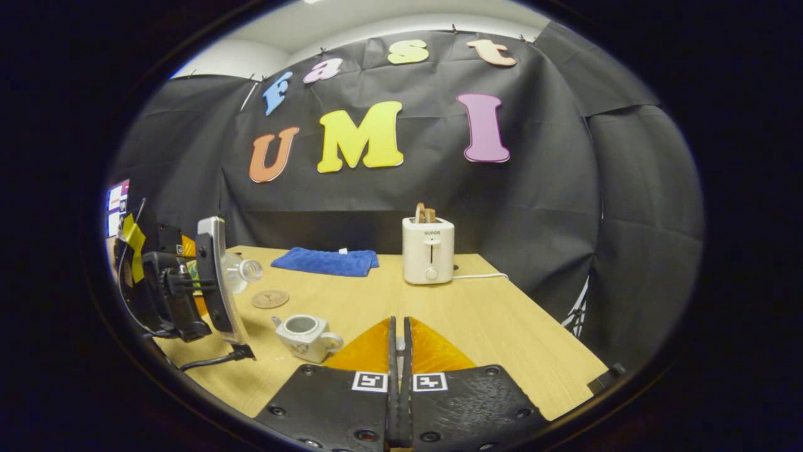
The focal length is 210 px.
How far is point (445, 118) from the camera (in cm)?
60.0
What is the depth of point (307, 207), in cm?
83.1
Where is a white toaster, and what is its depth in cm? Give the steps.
Position in the image: (428, 237)
Endpoints: (403, 250), (453, 250)
Apparent span = 453 - 403 = 50 px
True span ≈ 12.3 cm
Depth = focal length * true span / apparent span = 210 * 12.3 / 50 = 51.7 cm
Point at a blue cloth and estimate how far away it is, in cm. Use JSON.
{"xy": [327, 262], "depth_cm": 65.4}
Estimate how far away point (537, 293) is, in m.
0.658
